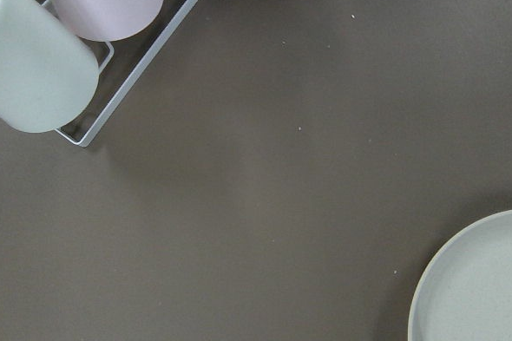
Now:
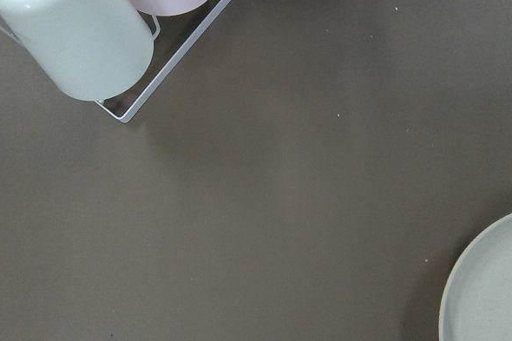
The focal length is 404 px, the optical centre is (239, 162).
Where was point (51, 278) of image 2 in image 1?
[17, 310]
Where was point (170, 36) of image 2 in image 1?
[126, 57]
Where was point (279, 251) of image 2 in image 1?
[246, 269]
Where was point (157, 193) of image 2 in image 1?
[120, 218]
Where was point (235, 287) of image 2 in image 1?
[203, 309]
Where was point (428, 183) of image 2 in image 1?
[393, 192]
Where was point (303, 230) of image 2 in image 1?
[269, 247]
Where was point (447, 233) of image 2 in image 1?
[414, 243]
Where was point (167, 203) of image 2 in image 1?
[130, 227]
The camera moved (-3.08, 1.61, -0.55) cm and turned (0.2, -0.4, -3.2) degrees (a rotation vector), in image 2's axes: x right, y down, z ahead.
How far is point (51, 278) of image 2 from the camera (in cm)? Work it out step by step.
Match in image 1: (17, 310)
Lens distortion: small
With the camera's turn undone = (17, 310) rotated by (-0.2, 0.4, 3.2) degrees = (12, 299)
Shift in x = 12 − 51 = -39 px
Pixels from centre = 12 − 239 = -227 px
Depth = (focal length × move right − pixels from centre × move ahead) / shift = (404 × (-3.08) − (-227) × (-0.55)) / (-39) = (-1244.32 − 124.85) / (-39) = -1369.17 / (-39) = 35.1 cm
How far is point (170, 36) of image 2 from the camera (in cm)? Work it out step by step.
Match in image 1: (126, 57)
Lens distortion: small
With the camera's turn undone = (126, 57) rotated by (-0.2, 0.4, 3.2) degrees = (135, 53)
Shift in x = 135 − 170 = -35 px
Pixels from centre = 135 − 239 = -104 px
Depth = (focal length × move right − pixels from centre × move ahead) / shift = (404 × (-3.08) − (-104) × (-0.55)) / (-35) = (-1244.32 − 57.2) / (-35) = -1301.52 / (-35) = 37.2 cm
